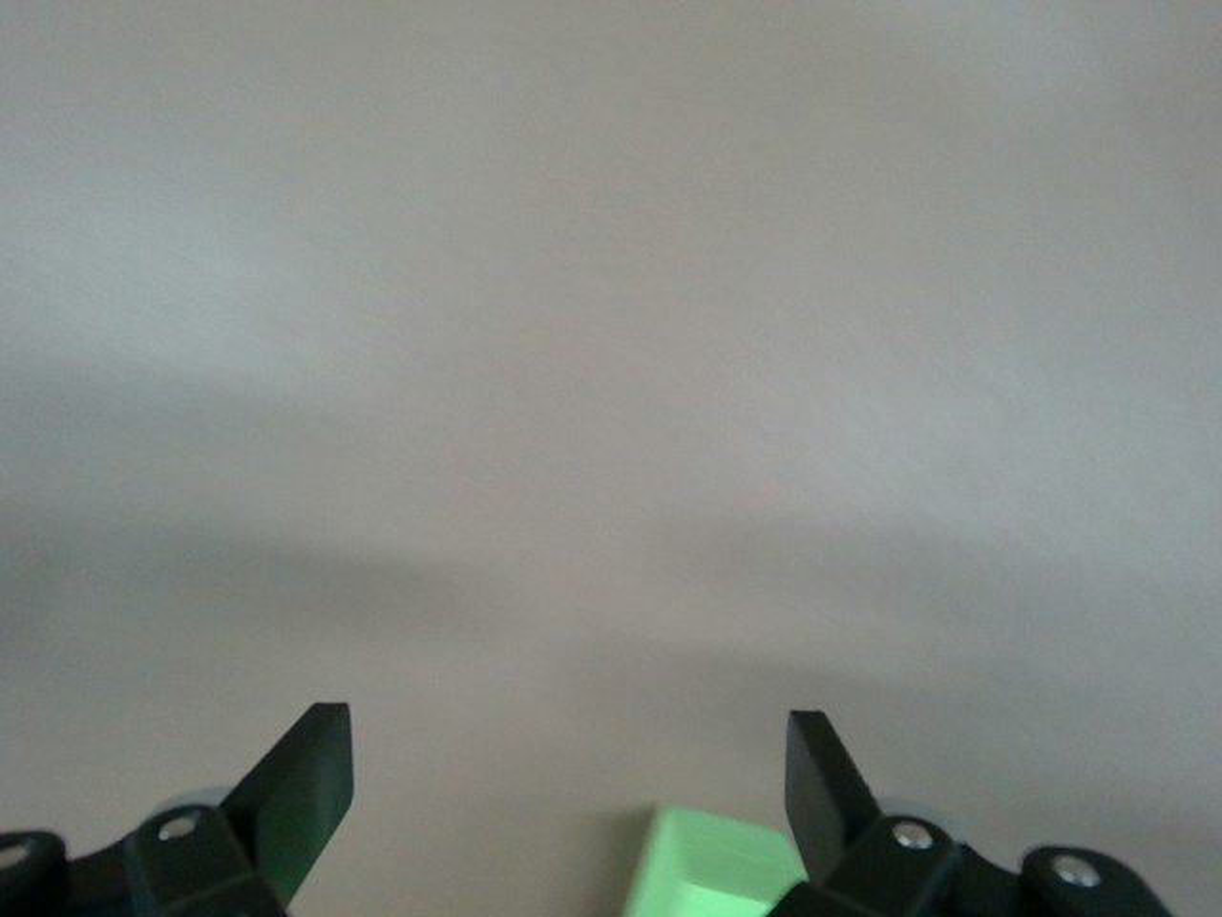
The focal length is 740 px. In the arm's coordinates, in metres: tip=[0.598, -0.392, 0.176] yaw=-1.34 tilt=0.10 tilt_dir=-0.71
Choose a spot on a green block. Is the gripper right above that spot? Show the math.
Green block: pixel (716, 868)
Spot straight below the gripper: (565, 592)
Offset right in the image ≈ 0.060 m
Offset up in the image ≈ -0.110 m
Image right, in the arm's axes = (cos(yaw), sin(yaw)) = (cos(-1.34), sin(-1.34)) = (0.229, -0.973)
Image up, in the arm's axes = (-sin(yaw), cos(yaw)) = (0.973, 0.229)
Move = offset right × image right + offset up × image up = 0.060 × (0.229, -0.973) + (-0.110) × (0.973, 0.229) = (-0.093, -0.084) m
Target = tip + move = (0.598, -0.392) + (-0.093, -0.084) = (0.505, -0.476) m
Distance to move = √((-0.093)² + (-0.084)²) = 0.125 m
Lined up (within 0.02 m)? 0.125 ≥ 0.02, so no
